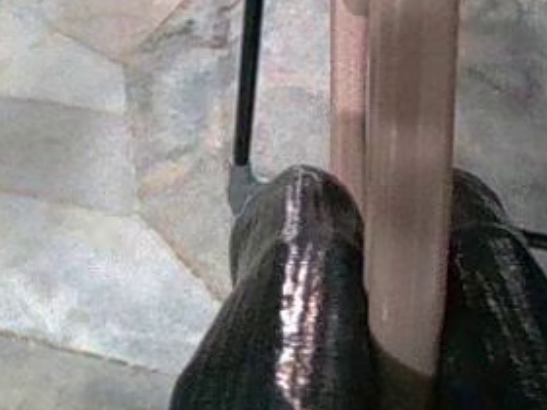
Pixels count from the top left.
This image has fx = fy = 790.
Give me the range from the camera to point column 71, row 245. (in cm)
84.7 cm

Compute the depth of point column 401, row 209 in camera coordinates. (in cm)
6.4 cm

Please tell me the depth of point column 28, row 110 as seen from the camera. (in cm)
91.7 cm

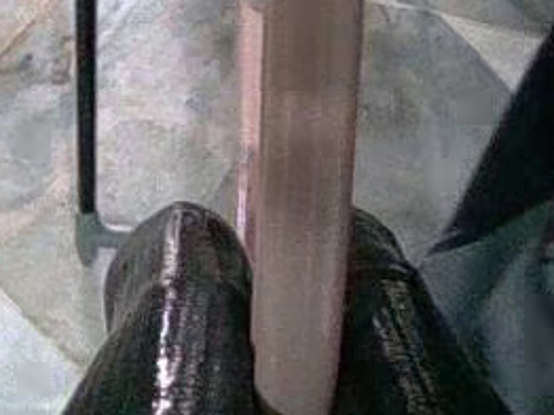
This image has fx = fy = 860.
Give me the range from the camera to point column 20, row 28. (in cm)
96.7 cm

Compute the depth of point column 191, row 229 in camera coordinates. (in cm)
8.2 cm

Please tell me the depth of point column 417, row 358 as seen from the camera. (in cm)
6.6 cm

